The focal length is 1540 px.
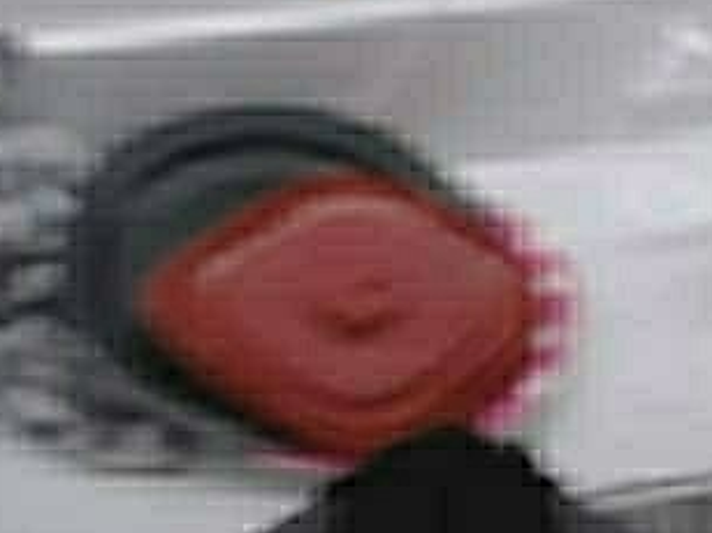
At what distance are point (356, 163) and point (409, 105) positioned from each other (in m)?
0.052

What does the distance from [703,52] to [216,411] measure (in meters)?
0.270

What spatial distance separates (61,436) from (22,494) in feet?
0.093

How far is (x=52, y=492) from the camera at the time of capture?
23.73 inches

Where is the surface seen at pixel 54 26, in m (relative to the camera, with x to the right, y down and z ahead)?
(-0.128, -0.102, 0.689)

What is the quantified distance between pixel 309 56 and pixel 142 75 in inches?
2.92

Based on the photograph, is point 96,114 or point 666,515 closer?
point 666,515

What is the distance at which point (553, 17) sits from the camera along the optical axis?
2.360 feet

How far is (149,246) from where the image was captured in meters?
0.661

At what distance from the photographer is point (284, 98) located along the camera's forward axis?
0.721 m

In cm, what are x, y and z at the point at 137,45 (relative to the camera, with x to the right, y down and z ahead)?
(-9.4, -9.5, 69.2)

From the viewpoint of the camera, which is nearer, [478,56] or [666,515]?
[666,515]

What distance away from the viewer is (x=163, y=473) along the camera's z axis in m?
0.609

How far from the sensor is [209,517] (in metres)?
0.589

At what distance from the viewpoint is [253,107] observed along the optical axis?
71.7 cm

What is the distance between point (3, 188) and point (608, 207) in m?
0.276

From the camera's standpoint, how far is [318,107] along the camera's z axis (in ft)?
2.382

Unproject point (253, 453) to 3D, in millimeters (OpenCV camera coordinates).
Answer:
(-40, 74, 610)

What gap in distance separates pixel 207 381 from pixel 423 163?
151 millimetres

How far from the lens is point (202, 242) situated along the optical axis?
0.664 metres
